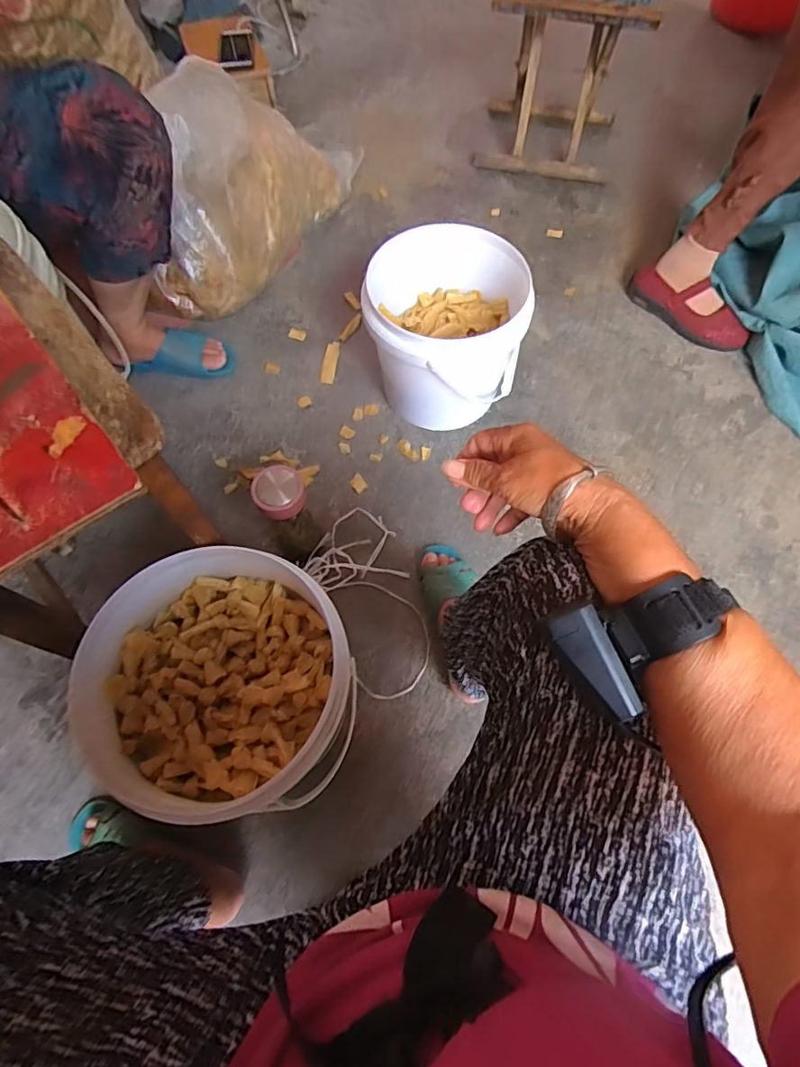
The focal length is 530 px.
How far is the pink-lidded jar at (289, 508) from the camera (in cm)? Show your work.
Edges: (261, 466), (311, 556)
Actual size: about 14.6 cm
Size in the image = sqrt((311 - 261)^2 + (556 - 466)^2) = 103 px
Distance from the camera = focal length * actual size / size in the image = 530 * 14.6 / 103 = 75.1 cm
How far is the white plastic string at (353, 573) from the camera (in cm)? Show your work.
Edges: (335, 521), (413, 691)
Actual size: about 27.8 cm
Size in the image = sqrt((413 - 335)^2 + (691 - 521)^2) = 187 px
Distance from the camera = focal length * actual size / size in the image = 530 * 27.8 / 187 = 78.8 cm
